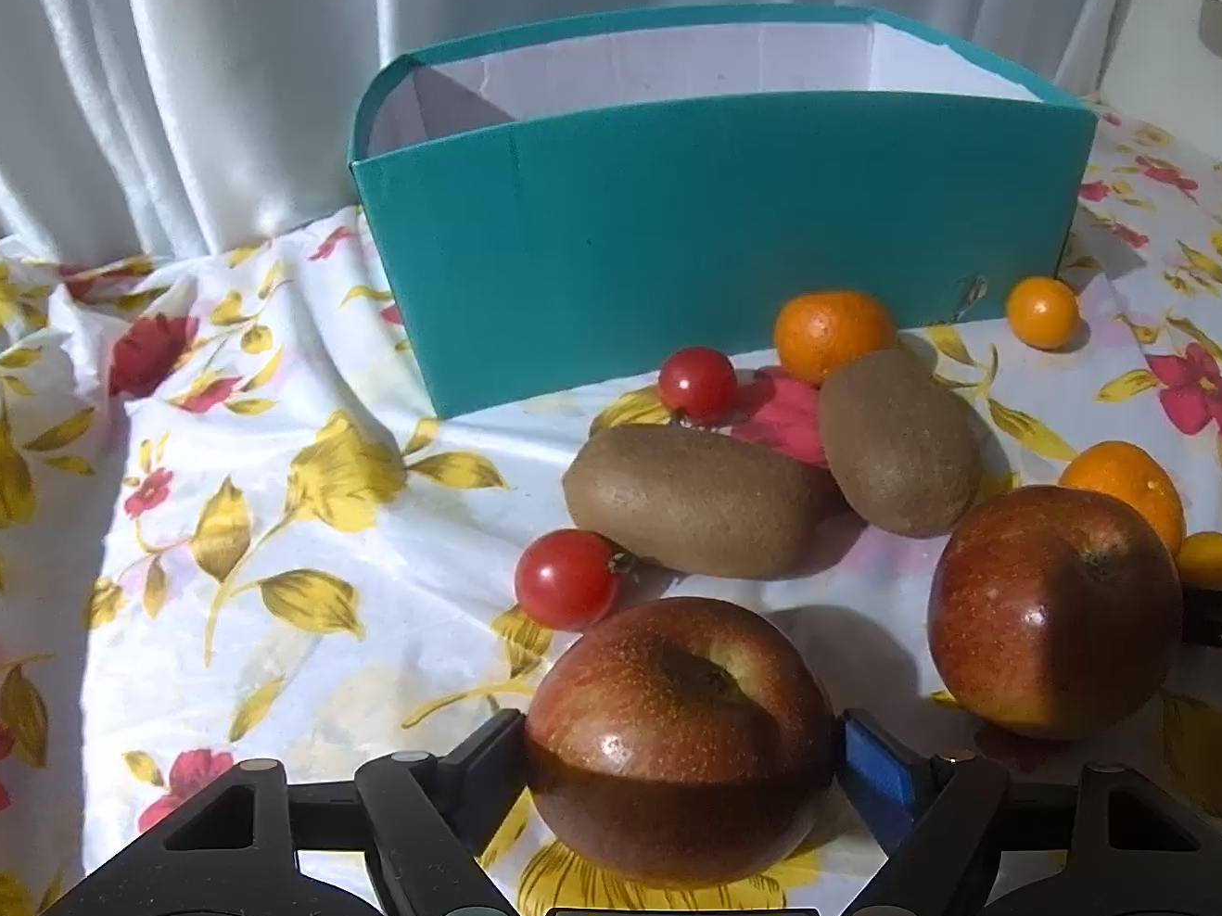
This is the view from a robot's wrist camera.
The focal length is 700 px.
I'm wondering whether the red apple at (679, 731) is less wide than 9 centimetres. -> yes
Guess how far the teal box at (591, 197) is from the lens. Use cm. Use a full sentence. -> The distance between the lens and the teal box at (591, 197) is 20 centimetres.
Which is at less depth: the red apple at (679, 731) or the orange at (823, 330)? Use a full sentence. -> Of the two, the red apple at (679, 731) and the orange at (823, 330), the one nearest the camera is the red apple.
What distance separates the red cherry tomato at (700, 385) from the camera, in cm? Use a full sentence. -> Looking through the camera, the red cherry tomato at (700, 385) is about 23 centimetres away.
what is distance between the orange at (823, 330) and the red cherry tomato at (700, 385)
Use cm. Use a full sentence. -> The red cherry tomato at (700, 385) lies at a distance from the orange at (823, 330) of about 5 centimetres.
